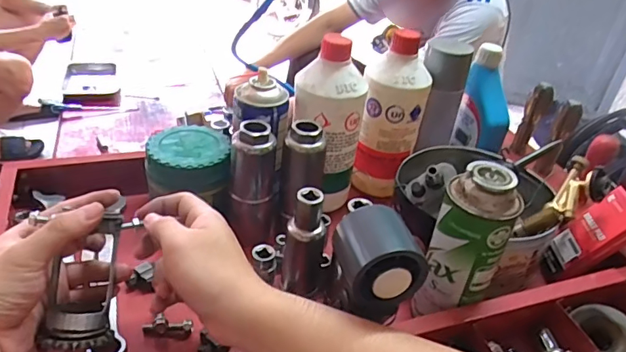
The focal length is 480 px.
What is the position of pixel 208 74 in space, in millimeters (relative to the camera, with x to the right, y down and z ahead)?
(-501, -485, 2320)

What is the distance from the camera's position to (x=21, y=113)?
2.07m

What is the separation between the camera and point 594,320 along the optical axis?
0.47 m

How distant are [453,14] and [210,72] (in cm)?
138.9

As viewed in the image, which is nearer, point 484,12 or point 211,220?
point 211,220

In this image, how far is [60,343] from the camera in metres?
0.38

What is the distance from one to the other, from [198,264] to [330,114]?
27.1 centimetres

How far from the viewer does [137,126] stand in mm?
1825

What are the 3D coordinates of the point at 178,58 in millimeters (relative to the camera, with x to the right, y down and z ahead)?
(-674, -588, 2434)

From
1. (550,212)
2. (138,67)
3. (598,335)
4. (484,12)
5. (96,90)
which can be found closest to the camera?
(598,335)

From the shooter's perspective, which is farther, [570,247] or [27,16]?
[27,16]

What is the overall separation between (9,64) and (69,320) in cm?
148.7

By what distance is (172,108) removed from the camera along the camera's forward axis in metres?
1.99

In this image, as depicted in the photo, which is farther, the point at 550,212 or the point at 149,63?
the point at 149,63

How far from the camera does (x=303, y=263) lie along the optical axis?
0.48 m

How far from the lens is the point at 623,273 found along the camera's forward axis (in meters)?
0.54

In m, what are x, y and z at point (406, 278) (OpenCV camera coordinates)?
(0.068, 0.075, 0.354)

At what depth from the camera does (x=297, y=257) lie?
1.548 feet

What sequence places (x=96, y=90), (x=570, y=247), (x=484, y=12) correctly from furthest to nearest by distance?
(x=96, y=90) → (x=484, y=12) → (x=570, y=247)

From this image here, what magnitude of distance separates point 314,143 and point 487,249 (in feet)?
0.69

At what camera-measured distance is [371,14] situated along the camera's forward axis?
1.51 m

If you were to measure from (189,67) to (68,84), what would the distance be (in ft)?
1.84

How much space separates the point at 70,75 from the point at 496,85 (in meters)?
1.94
